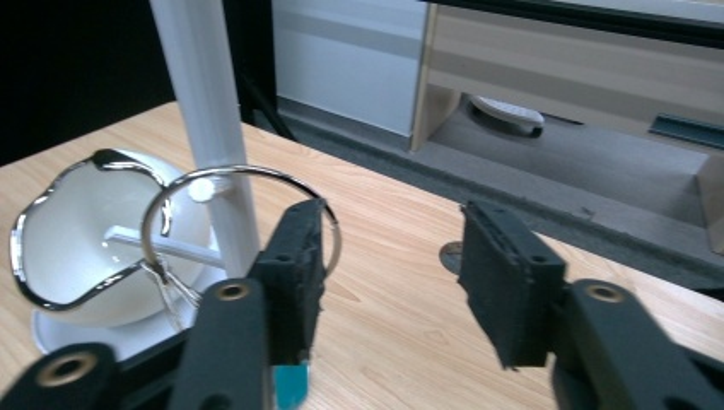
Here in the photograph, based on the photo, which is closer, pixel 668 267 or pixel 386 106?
pixel 668 267

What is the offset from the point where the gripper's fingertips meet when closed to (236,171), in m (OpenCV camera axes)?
(-0.056, -0.019, 0.028)

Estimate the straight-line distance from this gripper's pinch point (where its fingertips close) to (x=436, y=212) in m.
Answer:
0.333

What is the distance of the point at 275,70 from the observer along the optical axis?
1.812m

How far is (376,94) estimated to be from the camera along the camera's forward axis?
1.610 meters

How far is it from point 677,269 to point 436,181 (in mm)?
856

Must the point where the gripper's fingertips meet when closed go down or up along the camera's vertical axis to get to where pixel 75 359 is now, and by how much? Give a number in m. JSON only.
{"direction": "down", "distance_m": 0.016}

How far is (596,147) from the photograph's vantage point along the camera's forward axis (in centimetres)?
181.1

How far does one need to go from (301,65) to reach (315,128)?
0.987ft

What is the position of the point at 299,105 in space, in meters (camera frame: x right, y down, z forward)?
(-0.308, -0.497, 1.853)

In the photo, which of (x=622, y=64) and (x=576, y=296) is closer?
(x=576, y=296)

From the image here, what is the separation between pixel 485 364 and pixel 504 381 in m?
0.018

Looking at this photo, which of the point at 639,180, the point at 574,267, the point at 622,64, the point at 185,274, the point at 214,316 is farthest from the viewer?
the point at 639,180

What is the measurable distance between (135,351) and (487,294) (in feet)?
0.944

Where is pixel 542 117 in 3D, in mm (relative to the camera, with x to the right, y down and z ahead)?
(892, -432, 1823)

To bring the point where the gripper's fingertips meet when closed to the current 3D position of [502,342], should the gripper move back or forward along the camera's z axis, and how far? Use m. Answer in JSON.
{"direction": "back", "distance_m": 0.033}

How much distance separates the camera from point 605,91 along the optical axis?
47.35 inches

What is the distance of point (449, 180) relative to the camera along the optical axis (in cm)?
154.8

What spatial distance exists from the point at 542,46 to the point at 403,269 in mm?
1178

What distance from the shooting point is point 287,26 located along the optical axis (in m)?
1.637

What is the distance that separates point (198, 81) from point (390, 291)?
0.267m

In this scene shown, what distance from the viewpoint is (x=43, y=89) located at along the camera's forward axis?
3.185ft

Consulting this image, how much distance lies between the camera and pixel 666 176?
64.38 inches

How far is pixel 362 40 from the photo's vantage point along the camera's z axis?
58.91 inches

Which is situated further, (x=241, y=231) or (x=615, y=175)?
(x=615, y=175)

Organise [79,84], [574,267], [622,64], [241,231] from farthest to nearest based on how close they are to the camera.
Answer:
[622,64]
[79,84]
[574,267]
[241,231]

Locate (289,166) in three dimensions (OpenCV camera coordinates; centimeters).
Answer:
(-9.6, -5.1, 49.9)
